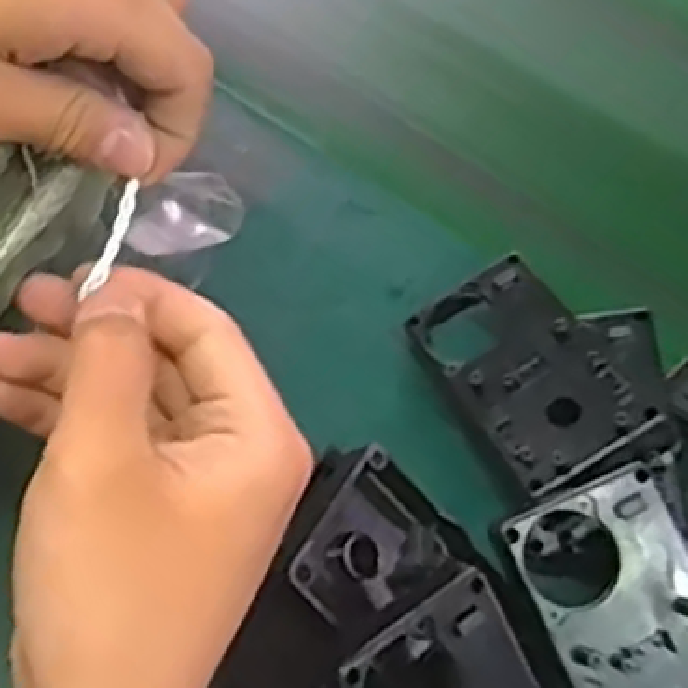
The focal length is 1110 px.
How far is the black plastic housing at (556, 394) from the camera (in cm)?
44.0
